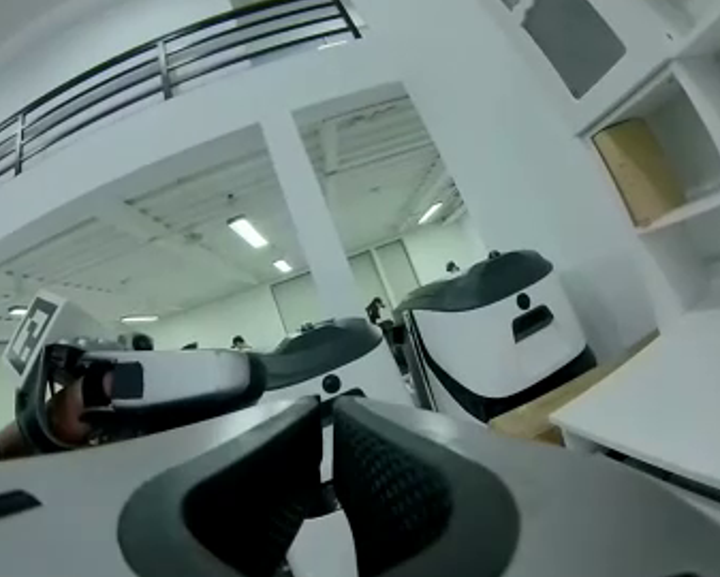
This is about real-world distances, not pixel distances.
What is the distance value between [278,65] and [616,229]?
2179 millimetres

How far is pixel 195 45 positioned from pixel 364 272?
3.488 m

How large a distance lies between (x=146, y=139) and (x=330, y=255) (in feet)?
5.024

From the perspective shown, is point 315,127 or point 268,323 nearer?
point 315,127

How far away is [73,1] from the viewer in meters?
1.753

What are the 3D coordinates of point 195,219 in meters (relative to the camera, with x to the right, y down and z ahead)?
(-1.731, -0.700, 3.067)

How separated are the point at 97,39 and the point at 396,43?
304.2 centimetres

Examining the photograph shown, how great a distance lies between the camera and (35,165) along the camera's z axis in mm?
1684

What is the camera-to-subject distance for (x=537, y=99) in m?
1.052

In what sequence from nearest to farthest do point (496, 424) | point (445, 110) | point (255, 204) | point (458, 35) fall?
point (496, 424) → point (458, 35) → point (445, 110) → point (255, 204)

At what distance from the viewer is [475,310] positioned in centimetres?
109.4

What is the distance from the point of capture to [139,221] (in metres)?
2.561

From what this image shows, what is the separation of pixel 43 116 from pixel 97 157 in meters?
1.056

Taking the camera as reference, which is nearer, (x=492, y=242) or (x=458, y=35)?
(x=458, y=35)

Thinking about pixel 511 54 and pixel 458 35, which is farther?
pixel 458 35

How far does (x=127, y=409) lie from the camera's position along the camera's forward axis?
0.470ft

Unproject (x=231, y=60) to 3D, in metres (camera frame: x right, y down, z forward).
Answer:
(-0.993, -1.784, 2.022)

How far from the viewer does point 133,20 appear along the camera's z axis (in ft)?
6.779

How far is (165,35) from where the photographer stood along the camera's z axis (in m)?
1.929

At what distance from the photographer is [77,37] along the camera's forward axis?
1.974m

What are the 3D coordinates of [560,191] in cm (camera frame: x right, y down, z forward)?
(81.9, -36.4, 117.2)

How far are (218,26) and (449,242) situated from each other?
13.193ft

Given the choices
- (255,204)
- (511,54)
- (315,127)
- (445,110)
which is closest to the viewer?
(511,54)
